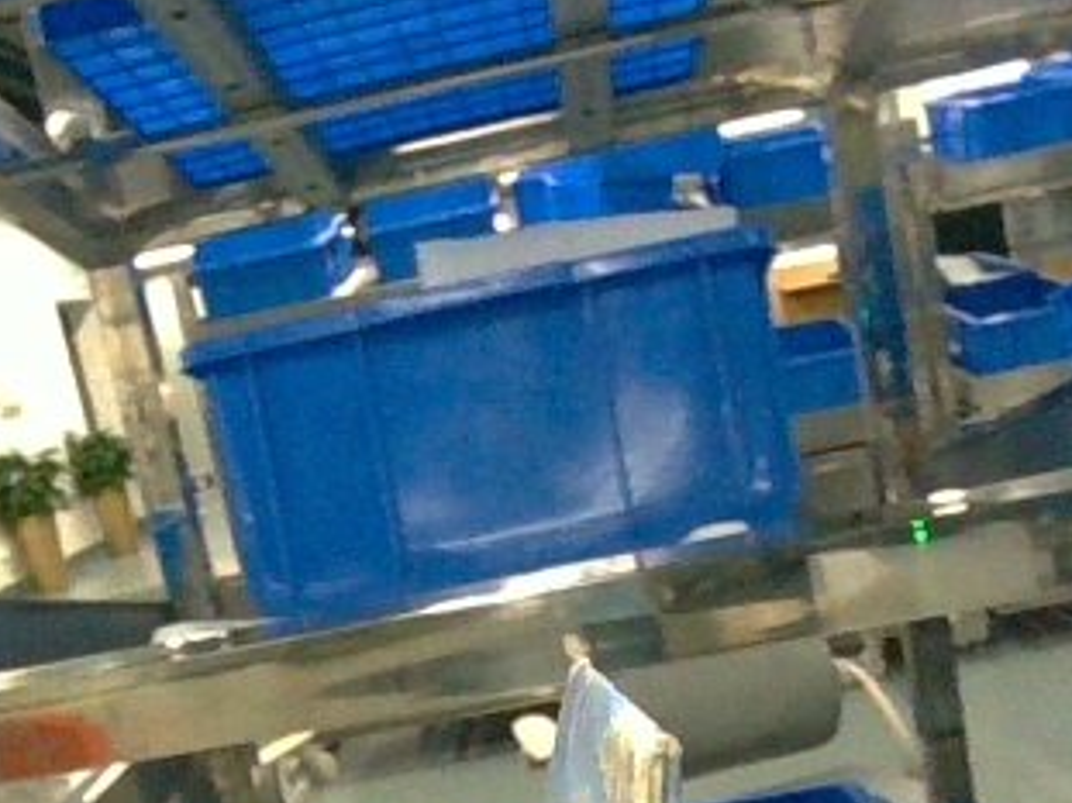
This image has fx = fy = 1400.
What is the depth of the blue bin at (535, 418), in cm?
80.7
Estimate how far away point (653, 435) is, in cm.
79.9
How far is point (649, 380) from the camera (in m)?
0.794
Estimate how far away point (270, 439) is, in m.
0.820
